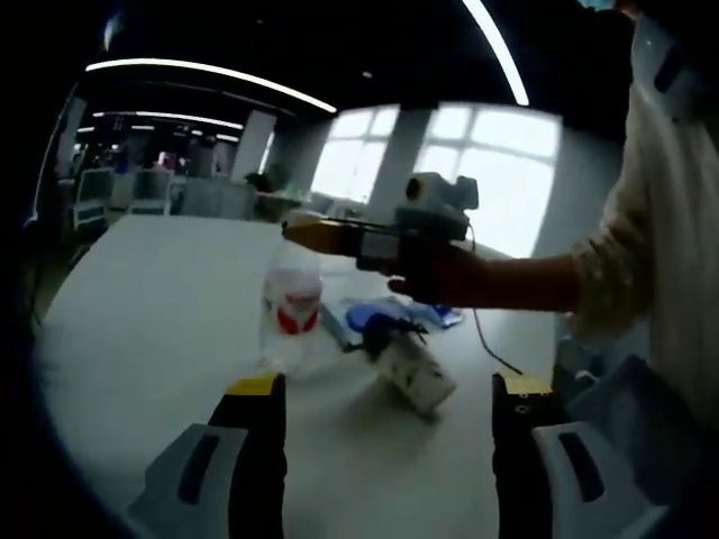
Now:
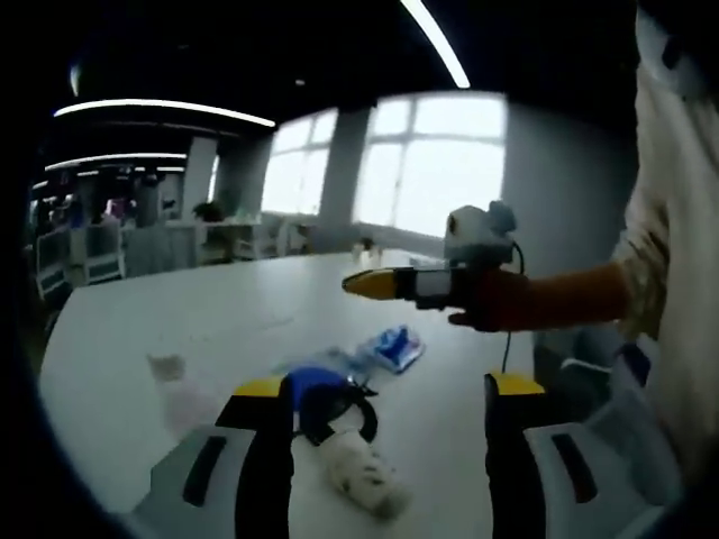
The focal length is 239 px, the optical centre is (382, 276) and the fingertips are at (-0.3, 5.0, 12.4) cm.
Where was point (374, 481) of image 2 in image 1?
[435, 373]
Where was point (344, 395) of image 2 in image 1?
[401, 327]
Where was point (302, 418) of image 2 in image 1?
[365, 336]
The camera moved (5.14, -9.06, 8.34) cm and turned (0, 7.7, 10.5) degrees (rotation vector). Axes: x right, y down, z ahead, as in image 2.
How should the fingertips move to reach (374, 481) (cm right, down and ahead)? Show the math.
Same point in image 1: (435, 373)
Lens distortion: too large to triangulate
Estimated depth ≈ 15.8 cm
Right of the camera ≈ -0.8 cm
Down from the camera ≈ 18.6 cm
From the fingertips = (right, down, depth) − fingertips = (-0.8, 18.6, 15.8) − (-0.3, 5.0, 12.4) = (-0.5, 13.6, 3.4) cm
If I closed now, would that point be between the fingertips? no
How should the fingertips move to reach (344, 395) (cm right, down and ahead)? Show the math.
Same point in image 1: (401, 327)
Lens distortion: too large to triangulate
Estimated depth ≈ 32.1 cm
Right of the camera ≈ -5.7 cm
Down from the camera ≈ 17.7 cm
From the fingertips = (right, down, depth) − fingertips = (-5.7, 17.7, 32.1) − (-0.3, 5.0, 12.4) = (-5.4, 12.7, 19.7) cm
If I closed now, would that point be between the fingertips? no
